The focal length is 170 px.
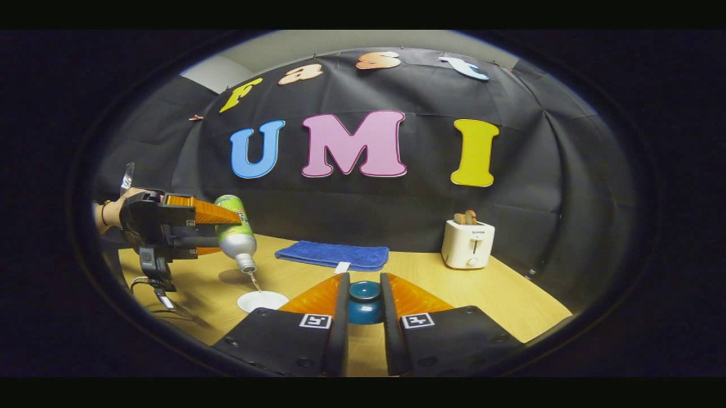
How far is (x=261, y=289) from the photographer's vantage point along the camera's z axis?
26.8 centimetres

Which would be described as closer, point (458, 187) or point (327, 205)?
point (458, 187)

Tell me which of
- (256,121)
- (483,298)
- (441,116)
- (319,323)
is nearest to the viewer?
(319,323)

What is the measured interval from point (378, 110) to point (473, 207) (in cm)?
46.5

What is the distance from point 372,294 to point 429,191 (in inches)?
17.59

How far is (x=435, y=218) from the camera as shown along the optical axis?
506 mm

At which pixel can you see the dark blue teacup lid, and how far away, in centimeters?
(364,296), 10.7 centimeters

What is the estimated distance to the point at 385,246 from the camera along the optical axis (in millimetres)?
561

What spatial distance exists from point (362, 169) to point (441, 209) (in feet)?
0.93

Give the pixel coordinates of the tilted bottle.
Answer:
(235, 232)

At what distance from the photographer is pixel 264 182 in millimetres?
604

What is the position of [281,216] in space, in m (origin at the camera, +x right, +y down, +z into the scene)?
(-0.324, 0.051, 0.626)

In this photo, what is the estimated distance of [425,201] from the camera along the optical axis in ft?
1.65

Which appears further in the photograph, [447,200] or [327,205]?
[327,205]

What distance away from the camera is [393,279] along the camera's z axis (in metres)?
0.13

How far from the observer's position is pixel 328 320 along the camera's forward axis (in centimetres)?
6.0

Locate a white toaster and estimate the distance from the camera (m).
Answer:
(468,243), 0.357 m

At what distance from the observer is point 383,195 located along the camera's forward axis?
52.9cm

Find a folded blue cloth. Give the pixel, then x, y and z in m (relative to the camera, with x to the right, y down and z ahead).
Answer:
(333, 255), at (-0.090, 0.173, 0.494)

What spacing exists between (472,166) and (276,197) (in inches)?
27.93

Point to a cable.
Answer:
(164, 297)

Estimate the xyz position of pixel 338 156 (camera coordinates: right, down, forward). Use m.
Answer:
(-0.080, -0.173, 0.531)
